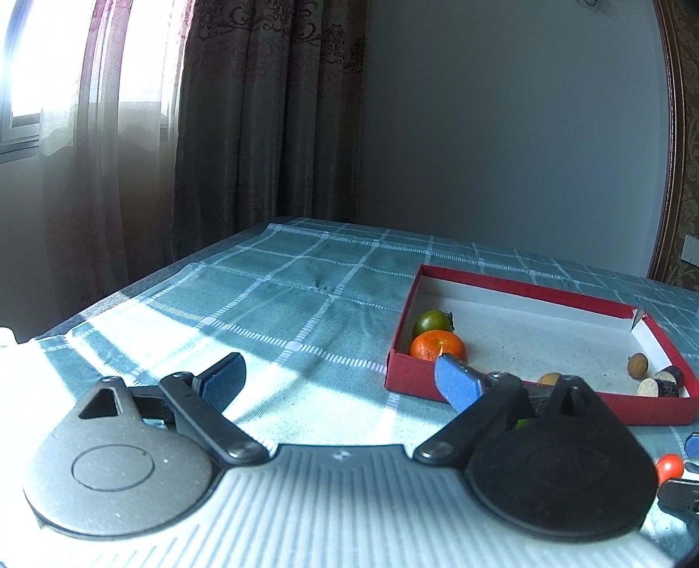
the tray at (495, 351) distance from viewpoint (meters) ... 0.27
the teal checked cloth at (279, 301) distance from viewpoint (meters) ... 0.33
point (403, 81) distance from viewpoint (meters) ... 1.13
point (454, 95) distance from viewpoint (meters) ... 1.05
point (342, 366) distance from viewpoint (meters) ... 0.25
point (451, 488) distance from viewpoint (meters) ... 0.05
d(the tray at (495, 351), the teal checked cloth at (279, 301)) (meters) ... 0.22
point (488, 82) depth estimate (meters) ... 0.97
